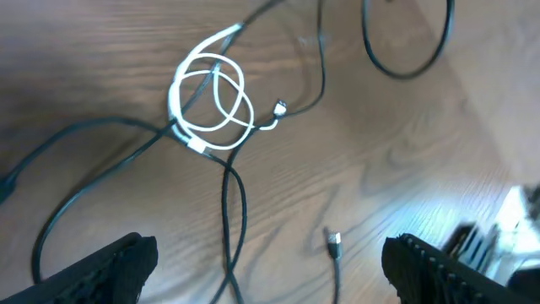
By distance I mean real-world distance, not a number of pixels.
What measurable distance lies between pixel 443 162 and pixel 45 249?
2.129 feet

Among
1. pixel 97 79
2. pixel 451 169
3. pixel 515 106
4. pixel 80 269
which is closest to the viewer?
pixel 80 269

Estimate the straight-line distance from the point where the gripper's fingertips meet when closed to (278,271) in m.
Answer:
0.230

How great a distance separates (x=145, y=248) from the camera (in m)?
0.101

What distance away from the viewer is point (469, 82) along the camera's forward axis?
745mm

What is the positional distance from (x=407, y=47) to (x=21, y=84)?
70.6 cm

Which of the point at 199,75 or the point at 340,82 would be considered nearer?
the point at 199,75

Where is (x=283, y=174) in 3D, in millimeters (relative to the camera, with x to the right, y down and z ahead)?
(15, 28, 347)

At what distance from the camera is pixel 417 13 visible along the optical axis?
751mm

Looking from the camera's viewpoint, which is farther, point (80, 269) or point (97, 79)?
point (97, 79)

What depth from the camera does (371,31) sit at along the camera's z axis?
1.907 feet

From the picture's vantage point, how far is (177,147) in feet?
0.938

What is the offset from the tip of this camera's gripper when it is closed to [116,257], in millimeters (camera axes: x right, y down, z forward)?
(-46, -2, -14)

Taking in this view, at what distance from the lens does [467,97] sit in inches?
29.75

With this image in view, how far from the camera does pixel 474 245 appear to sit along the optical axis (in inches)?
19.53

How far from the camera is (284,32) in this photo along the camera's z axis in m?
0.431

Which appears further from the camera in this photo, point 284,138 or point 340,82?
point 340,82

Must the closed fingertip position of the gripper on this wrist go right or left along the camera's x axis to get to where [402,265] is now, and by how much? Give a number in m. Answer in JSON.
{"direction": "right", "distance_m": 0.048}

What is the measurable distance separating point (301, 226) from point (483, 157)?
0.618 metres

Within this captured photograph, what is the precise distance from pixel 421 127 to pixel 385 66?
147 millimetres

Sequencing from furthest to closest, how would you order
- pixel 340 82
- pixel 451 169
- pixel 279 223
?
pixel 451 169 → pixel 340 82 → pixel 279 223

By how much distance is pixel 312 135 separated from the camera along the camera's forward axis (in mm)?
394

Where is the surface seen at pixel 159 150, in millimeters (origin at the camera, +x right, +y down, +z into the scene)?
(-113, -2, 275)

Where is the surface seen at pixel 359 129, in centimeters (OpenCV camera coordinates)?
(14.6, -3.8, 45.5)

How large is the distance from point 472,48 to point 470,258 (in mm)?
548

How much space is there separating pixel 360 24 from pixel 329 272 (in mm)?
485

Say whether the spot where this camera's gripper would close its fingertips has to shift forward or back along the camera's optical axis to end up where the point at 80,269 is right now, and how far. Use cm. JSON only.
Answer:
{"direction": "back", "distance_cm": 2.7}
